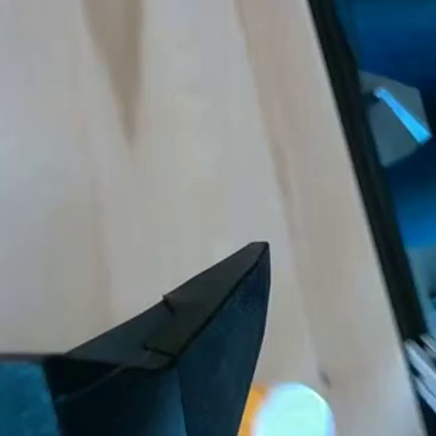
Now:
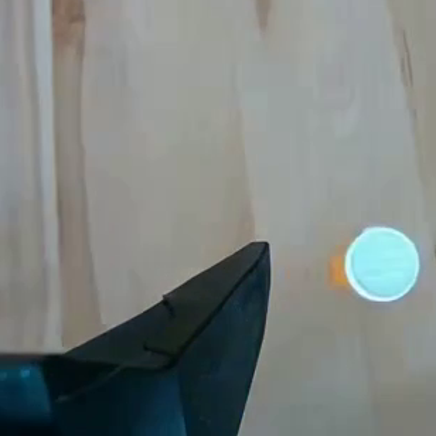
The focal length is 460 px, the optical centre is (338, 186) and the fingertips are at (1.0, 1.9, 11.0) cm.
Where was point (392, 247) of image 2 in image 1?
[301, 406]
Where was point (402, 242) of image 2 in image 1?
[309, 397]
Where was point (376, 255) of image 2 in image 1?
[286, 419]
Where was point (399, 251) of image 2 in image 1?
[308, 410]
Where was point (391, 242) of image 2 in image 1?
[298, 401]
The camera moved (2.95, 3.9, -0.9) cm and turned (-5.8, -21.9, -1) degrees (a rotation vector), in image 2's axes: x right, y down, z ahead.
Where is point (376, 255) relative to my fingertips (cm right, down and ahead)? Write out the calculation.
Same point in image 1: (286, 419)
Lens distortion: small
With the camera's turn undone = (286, 419) rotated by (5.8, 21.9, 1) degrees = (460, 369)
Parallax in y = 369 - 255 = 114 px
Pixels from centre = 369 - 186 = 183 px
Depth = (focal length · move down - pixels from centre · move ahead) / parallax = (460 · 3.9 - 183 · (-0.9)) / 114 = (1794 - (-164.7)) / 114 = 1958.7 / 114 = 17.2 cm
Right of the camera = (x - centre x) · depth / focal length = (376 - 338) · 17.2 / 460 = 1.4 cm
Down from the camera = (y - centre y) · depth / focal length = (255 - 186) · 17.2 / 460 = 2.6 cm
From the fingertips = (right, down, depth) - fingertips = (1.4, 2.6, 17.2) - (1.0, 1.9, 11.0) = (0.4, 0.7, 6.2) cm
Would the fingertips close on that exact spot? no
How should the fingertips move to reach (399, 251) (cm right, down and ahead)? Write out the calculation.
Same point in image 1: (308, 410)
Lens distortion: small
With the camera's turn undone = (308, 410) rotated by (5.8, 21.9, 1) degrees = (483, 364)
Parallax in y = 364 - 251 = 113 px
Pixels from centre = 364 - 186 = 178 px
Depth = (focal length · move down - pixels from centre · move ahead) / parallax = (460 · 3.9 - 178 · (-0.9)) / 113 = (1794 - (-160.2)) / 113 = 1954.2 / 113 = 17.3 cm
Right of the camera = (x - centre x) · depth / focal length = (399 - 338) · 17.3 / 460 = 2.3 cm
Down from the camera = (y - centre y) · depth / focal length = (251 - 186) · 17.3 / 460 = 2.4 cm
From the fingertips = (right, down, depth) - fingertips = (2.3, 2.4, 17.3) - (1.0, 1.9, 11.0) = (1.3, 0.5, 6.3) cm
Would the fingertips close on that exact spot? no
